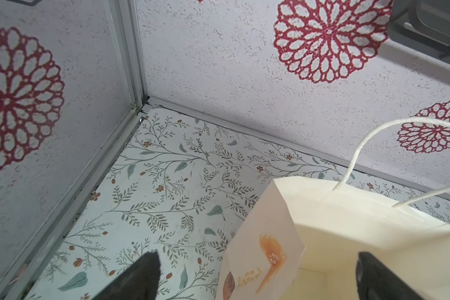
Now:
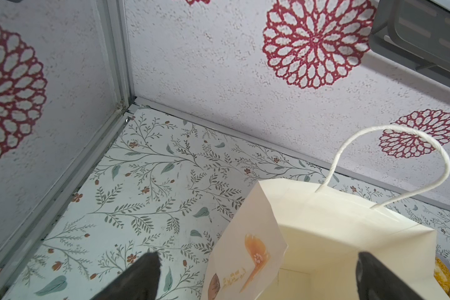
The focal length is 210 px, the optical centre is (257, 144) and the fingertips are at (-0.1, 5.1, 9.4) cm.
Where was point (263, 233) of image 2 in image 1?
[279, 233]
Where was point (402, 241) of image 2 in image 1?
[428, 241]
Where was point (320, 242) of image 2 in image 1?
[337, 241]
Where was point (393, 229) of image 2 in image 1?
[417, 229]
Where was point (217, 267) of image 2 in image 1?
[232, 265]
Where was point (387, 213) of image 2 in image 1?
[410, 212]
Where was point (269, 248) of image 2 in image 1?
[285, 248]
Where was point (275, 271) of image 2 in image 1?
[293, 273]
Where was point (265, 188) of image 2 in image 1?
[280, 186]
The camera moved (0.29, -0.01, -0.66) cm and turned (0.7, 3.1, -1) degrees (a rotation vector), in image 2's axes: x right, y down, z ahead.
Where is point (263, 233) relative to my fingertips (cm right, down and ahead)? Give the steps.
In image 1: (279, 233)
Lens distortion: small
With the camera's turn undone = (279, 233) rotated by (-0.7, -3.1, 1) degrees = (266, 236)
Parallax in x = 266 − 263 = 3 px, too small to triangulate
Depth ≈ 19.3 cm
Right of the camera ≈ 0.6 cm
Down from the camera ≈ 7.7 cm
Offset = (right, down, depth) − fingertips = (0.6, 7.7, 19.3) − (-0.1, 5.1, 9.4) = (0.7, 2.6, 9.9) cm
If I closed now, would that point be between the fingertips? no
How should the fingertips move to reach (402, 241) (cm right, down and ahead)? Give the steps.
In image 1: (428, 241)
Lens distortion: small
With the camera's turn undone = (428, 241) rotated by (-0.7, -3.1, 1) degrees = (409, 243)
Parallax in x = 409 − 402 = 7 px, too small to triangulate
Depth ≈ 24.4 cm
Right of the camera ≈ 17.0 cm
Down from the camera ≈ 10.6 cm
Offset = (right, down, depth) − fingertips = (17.0, 10.6, 24.4) − (-0.1, 5.1, 9.4) = (17.1, 5.5, 15.0) cm
If I closed now, would that point be between the fingertips? no
